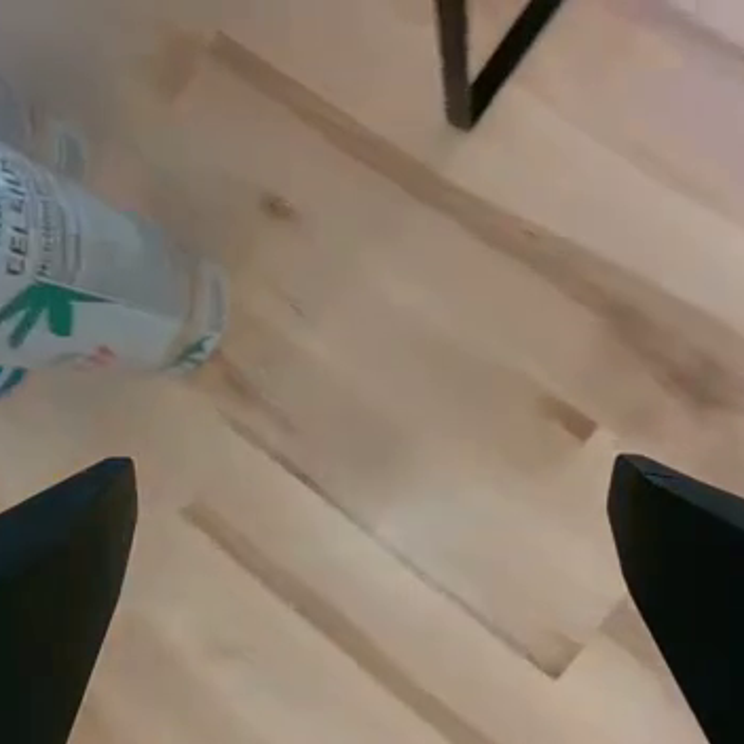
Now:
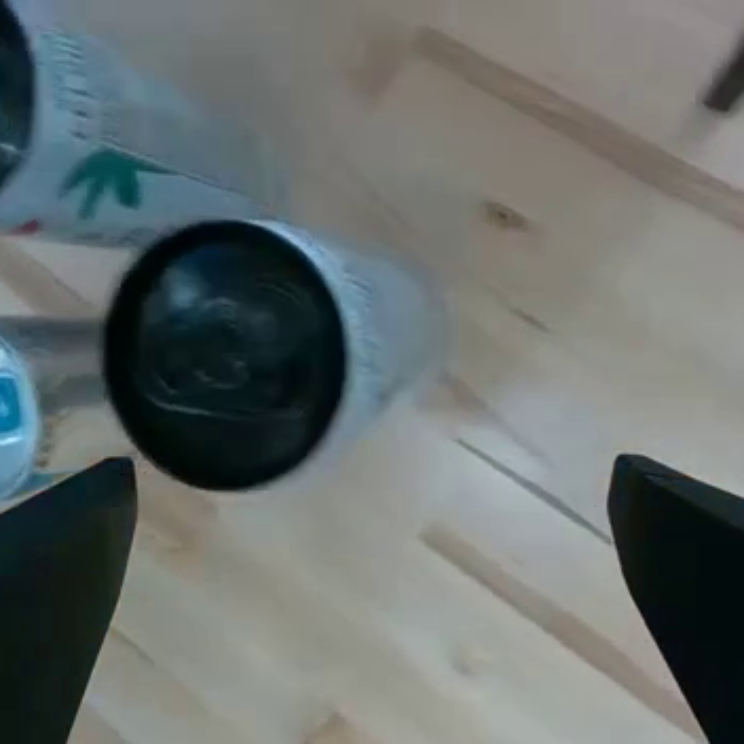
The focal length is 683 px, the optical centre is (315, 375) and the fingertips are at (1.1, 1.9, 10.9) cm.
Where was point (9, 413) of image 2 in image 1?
out of view
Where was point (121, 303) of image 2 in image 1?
out of view
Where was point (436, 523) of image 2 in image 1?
[198, 499]
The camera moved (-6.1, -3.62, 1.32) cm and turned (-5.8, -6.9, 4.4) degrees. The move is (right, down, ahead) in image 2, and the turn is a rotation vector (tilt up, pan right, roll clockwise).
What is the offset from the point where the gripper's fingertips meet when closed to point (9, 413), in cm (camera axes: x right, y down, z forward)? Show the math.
Same point in image 1: out of view, so can't triangulate
Depth ≈ 18.2 cm
Right of the camera = (x − centre x) × depth ÷ focal length = (9 − 315) × 18.2 ÷ 683 = -8.2 cm
Down from the camera = (y − centre y) × depth ÷ focal length = (413 − 375) × 18.2 ÷ 683 = 1.0 cm
From the fingertips = (right, down, depth) − fingertips = (-8.2, 1.0, 18.2) − (1.1, 1.9, 10.9) = (-9.3, -0.9, 7.3) cm
Would closing now pinch that exact spot? no
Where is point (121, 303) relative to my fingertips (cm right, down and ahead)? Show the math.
Same point in image 1: out of view, so can't triangulate
Depth ≈ 14.2 cm
Right of the camera = (x − centre x) × depth ÷ focal length = (121 − 315) × 14.2 ÷ 683 = -4.0 cm
Down from the camera = (y − centre y) × depth ÷ focal length = (303 − 375) × 14.2 ÷ 683 = -1.5 cm
From the fingertips = (right, down, depth) − fingertips = (-4.0, -1.5, 14.2) − (1.1, 1.9, 10.9) = (-5.1, -3.4, 3.3) cm
Would closing now pinch that exact spot? no
